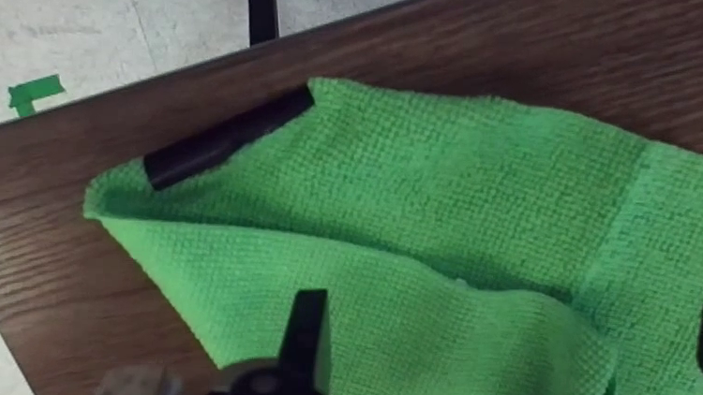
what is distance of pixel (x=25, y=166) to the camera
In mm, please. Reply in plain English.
It's roughly 212 millimetres from the lens.

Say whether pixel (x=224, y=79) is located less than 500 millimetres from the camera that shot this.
yes

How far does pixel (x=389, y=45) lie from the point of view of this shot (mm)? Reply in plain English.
About 192 millimetres.

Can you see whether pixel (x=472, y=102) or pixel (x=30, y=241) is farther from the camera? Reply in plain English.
It's pixel (x=30, y=241).

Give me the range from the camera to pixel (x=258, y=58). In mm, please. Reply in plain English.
Looks like 198 millimetres.

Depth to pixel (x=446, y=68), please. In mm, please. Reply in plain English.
It's about 191 millimetres away.

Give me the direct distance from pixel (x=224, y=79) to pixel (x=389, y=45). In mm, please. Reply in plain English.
That's roughly 48 millimetres.

